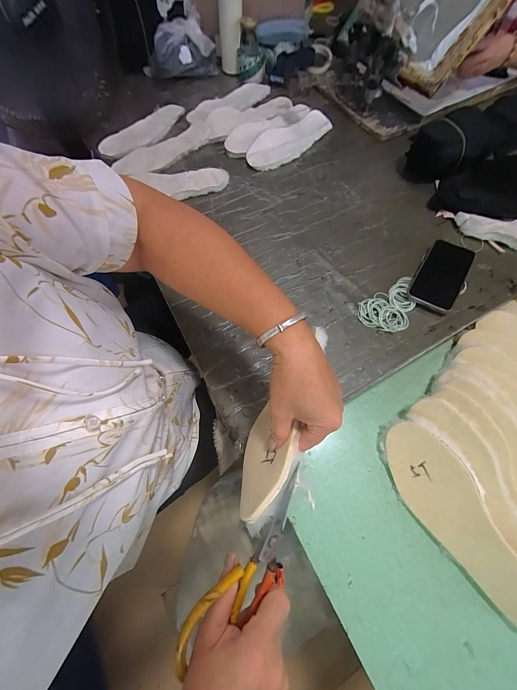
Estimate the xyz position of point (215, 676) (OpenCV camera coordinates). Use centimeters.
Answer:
(-3.3, 25.5, 19.4)

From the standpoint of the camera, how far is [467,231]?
52.7cm

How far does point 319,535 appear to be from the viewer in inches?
14.49

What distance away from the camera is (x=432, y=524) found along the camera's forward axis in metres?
0.356

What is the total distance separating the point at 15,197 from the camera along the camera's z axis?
0.610 ft

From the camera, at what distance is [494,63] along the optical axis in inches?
26.92

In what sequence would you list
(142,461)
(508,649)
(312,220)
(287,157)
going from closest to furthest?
(142,461), (508,649), (312,220), (287,157)

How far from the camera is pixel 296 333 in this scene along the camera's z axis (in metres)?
0.233

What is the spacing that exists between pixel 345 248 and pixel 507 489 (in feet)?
1.515

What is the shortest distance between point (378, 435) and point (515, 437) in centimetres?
17.6

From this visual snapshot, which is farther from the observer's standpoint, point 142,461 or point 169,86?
point 169,86

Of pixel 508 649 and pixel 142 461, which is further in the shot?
pixel 508 649

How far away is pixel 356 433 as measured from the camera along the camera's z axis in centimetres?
42.3

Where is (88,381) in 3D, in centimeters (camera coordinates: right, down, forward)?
(-14.4, 3.1, 22.4)

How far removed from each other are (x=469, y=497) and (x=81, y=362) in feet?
1.568

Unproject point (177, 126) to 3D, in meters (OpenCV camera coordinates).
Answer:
(-0.228, -0.615, 0.756)

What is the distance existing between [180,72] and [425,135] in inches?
31.83

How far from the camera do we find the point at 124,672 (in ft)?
2.631

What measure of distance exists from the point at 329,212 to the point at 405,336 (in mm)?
323

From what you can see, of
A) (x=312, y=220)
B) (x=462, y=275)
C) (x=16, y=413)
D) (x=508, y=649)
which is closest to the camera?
(x=16, y=413)

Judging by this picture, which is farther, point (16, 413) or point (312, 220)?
point (312, 220)

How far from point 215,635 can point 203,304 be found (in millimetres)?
293

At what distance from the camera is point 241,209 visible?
1.935 ft
